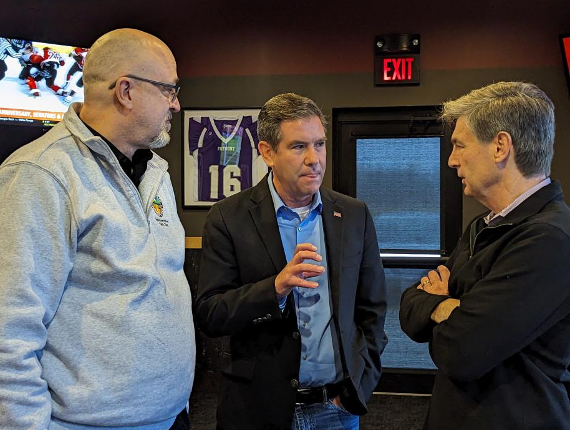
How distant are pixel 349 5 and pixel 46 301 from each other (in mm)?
4277

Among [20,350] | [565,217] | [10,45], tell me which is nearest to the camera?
[20,350]

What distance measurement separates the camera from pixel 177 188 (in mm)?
5085

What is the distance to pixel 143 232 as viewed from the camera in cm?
144

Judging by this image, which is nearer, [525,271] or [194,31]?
[525,271]

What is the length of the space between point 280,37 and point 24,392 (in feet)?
14.1

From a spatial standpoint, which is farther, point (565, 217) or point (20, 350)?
point (565, 217)

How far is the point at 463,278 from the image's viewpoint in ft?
5.23

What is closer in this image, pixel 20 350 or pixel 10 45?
pixel 20 350

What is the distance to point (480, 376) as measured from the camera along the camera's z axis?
1417mm

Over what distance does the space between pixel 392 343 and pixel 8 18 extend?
14.8 feet

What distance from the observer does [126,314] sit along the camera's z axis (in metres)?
1.33

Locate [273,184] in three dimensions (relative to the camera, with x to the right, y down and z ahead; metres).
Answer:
(-0.04, -0.11, 2.03)

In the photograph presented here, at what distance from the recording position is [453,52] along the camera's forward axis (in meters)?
4.71

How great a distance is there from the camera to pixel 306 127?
195cm

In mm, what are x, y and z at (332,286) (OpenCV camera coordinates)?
(162, 247, 1890)

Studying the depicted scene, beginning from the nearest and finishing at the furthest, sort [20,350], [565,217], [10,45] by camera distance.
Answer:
[20,350] → [565,217] → [10,45]

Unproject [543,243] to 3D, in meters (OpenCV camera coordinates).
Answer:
(0.64, 0.07, 1.37)

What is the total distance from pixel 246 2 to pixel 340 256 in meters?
3.73

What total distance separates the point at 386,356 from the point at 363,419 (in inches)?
32.0

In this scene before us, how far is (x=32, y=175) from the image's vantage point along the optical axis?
126 centimetres

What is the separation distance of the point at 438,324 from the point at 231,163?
11.9 feet

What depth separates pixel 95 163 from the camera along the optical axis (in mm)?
1404
